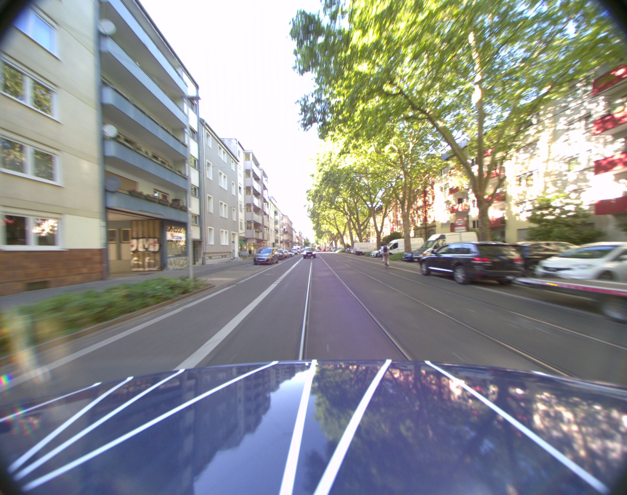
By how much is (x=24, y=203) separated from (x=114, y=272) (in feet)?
29.4

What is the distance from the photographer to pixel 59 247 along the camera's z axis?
9.50 metres

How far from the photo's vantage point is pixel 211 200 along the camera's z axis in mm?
23454

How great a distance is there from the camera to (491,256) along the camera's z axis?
311 inches

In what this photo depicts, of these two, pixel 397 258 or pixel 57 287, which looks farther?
pixel 397 258

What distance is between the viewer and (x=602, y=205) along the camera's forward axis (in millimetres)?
15117

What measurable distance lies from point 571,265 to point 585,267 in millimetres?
343

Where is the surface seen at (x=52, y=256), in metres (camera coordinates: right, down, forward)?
(-10.89, 0.25, 9.14)

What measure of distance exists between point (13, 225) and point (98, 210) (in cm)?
417

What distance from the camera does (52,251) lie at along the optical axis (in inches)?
364

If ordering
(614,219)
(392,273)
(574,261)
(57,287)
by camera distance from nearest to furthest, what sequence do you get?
1. (574,261)
2. (57,287)
3. (392,273)
4. (614,219)

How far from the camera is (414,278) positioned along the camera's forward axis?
1162cm

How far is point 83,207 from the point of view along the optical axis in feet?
34.2

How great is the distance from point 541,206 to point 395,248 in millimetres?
12813

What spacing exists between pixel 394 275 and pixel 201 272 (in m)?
13.4

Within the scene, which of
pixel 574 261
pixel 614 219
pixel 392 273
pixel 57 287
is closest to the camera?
pixel 574 261

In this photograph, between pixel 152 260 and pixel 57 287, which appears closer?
pixel 57 287

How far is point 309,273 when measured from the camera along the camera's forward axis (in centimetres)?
1421

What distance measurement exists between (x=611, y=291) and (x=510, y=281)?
2.10 m

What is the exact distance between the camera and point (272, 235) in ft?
188

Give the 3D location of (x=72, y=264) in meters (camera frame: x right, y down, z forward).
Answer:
(-10.88, 0.66, 9.91)

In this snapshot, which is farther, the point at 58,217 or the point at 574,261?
the point at 58,217

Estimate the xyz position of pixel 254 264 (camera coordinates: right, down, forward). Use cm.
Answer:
(-667, 159, 2420)
